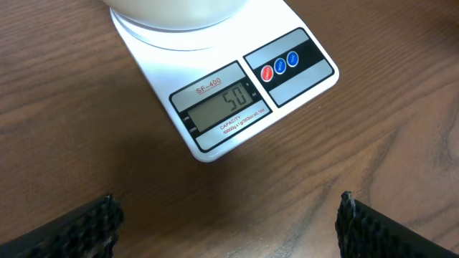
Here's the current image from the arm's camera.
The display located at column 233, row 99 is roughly 1.9 cm across.
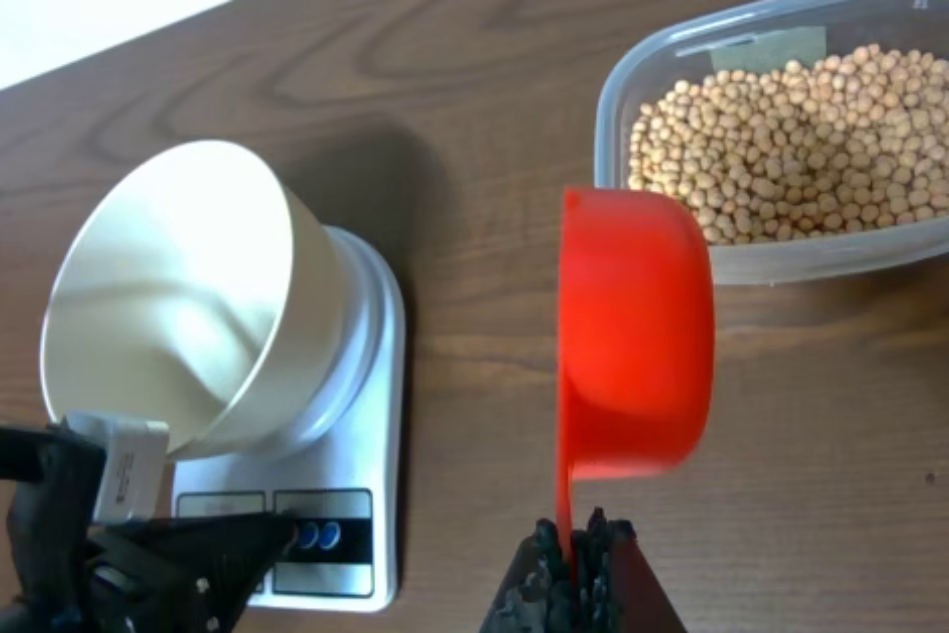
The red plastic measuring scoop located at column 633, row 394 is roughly 2.3 cm across.
